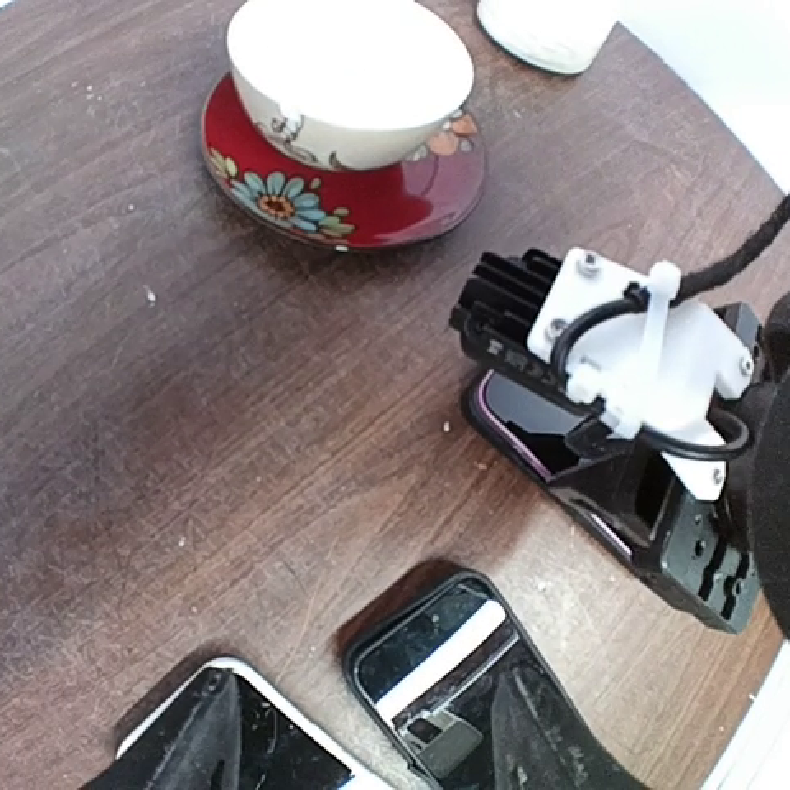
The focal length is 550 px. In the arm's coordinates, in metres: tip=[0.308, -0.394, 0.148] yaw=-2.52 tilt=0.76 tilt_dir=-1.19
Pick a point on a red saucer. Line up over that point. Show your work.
Red saucer: pixel (410, 201)
Spot straight below the gripper: (296, 634)
Error right in the picture ≈ 0.050 m
Error up in the picture ≈ 0.213 m
Picture right, in the arm's axes = (cos(yaw), sin(yaw)) = (cos(-2.52), sin(-2.52)) = (-0.813, -0.582)
Picture up, in the arm's axes = (-sin(yaw), cos(yaw)) = (0.582, -0.813)
Move = error right × picture right + error up × picture up = 0.050 × (-0.813, -0.582) + 0.213 × (0.582, -0.813) = (0.083, -0.202) m
New position = tip + move = (0.308, -0.394) + (0.083, -0.202) = (0.391, -0.596) m
Distance to move = √(0.083² + (-0.202)²) = 0.218 m
Lined up before the move (within 0.02 m)? 0.218 ≥ 0.02, so no
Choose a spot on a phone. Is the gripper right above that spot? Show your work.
Phone: pixel (250, 739)
Spot straight below the gripper: (296, 634)
Error right in the picture ≈ -0.018 m
Error up in the picture ≈ -0.045 m
Picture right, in the arm's axes = (cos(yaw), sin(yaw)) = (cos(-2.52), sin(-2.52)) = (-0.813, -0.582)
Picture up, in the arm's axes = (-sin(yaw), cos(yaw)) = (0.582, -0.813)
Move = error right × picture right + error up × picture up = -0.018 × (-0.813, -0.582) + (-0.045) × (0.582, -0.813) = (-0.012, 0.047) m
New position = tip + move = (0.308, -0.394) + (-0.012, 0.047) = (0.296, -0.347) m
Distance to move = √((-0.012)² + 0.047²) = 0.049 m
Lined up (within 0.02 m)? 0.049 ≥ 0.02, so no
